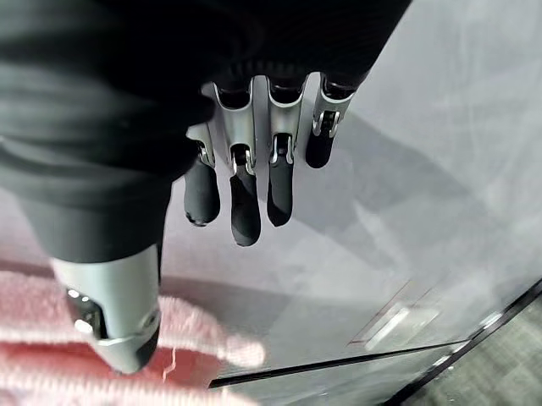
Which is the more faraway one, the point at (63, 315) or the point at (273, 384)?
point at (273, 384)
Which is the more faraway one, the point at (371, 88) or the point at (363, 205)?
point at (363, 205)
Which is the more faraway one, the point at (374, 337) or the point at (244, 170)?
point at (374, 337)
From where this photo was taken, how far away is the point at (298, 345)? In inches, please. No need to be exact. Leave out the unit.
13
